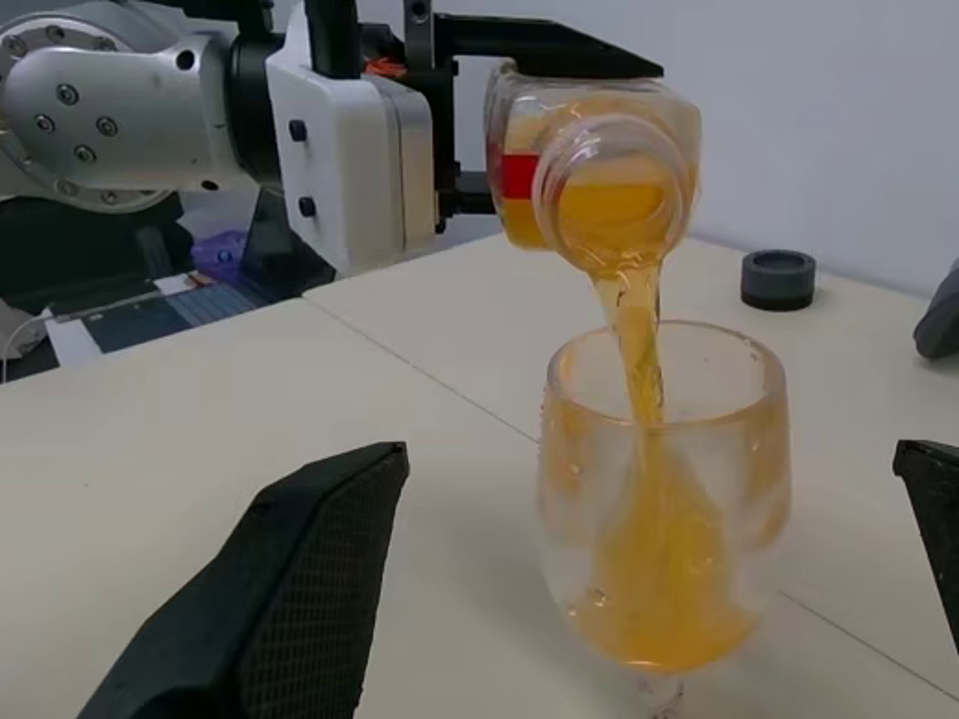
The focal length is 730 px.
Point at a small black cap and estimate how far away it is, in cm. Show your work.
Position in the image: (780, 280)
Endpoints: (740, 280), (813, 280)
Size in the image = 813 - 740 = 73 px
Real size ~ 6.3 cm
Distance from the camera = focal length * real size / size in the image = 730 * 6.3 / 73 = 63.0 cm
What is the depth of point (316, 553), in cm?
7.1
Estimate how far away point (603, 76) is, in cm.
20.2
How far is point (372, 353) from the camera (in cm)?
61.2
